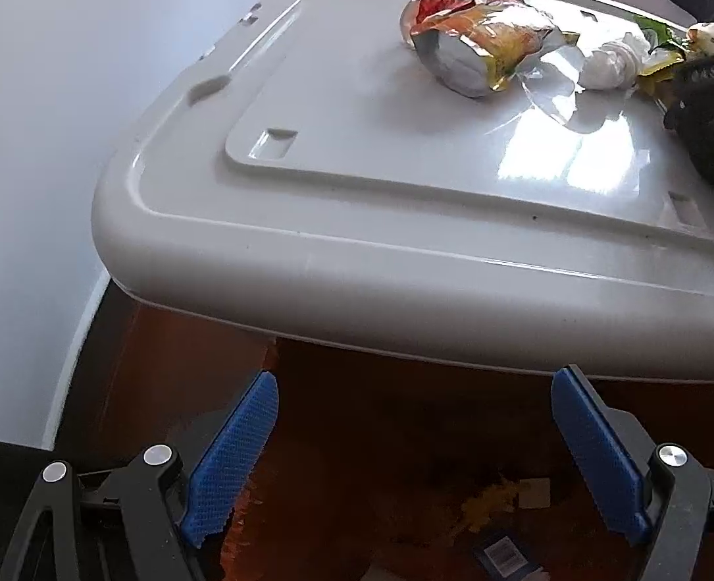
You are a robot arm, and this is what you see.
camera-to-spot at pixel (x=507, y=45) distance: 0.199 m
distance from the spot at pixel (x=589, y=47) to the spot at pixel (x=507, y=45): 0.138 m
Euclidean the spot at pixel (x=655, y=95)–the spot at pixel (x=326, y=341): 0.291 m
the spot at pixel (x=655, y=95) depth from viewpoint: 0.216 m
